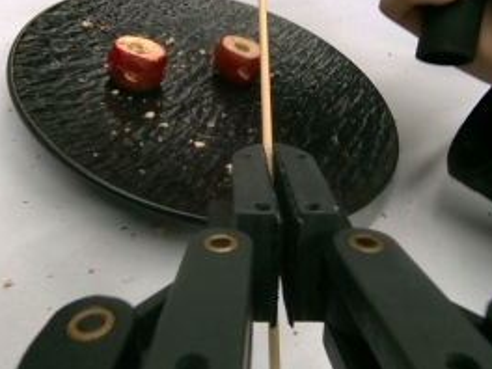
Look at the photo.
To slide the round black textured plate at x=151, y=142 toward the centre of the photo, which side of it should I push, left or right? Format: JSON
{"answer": "left"}
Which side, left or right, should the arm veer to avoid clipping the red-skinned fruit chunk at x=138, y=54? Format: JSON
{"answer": "right"}
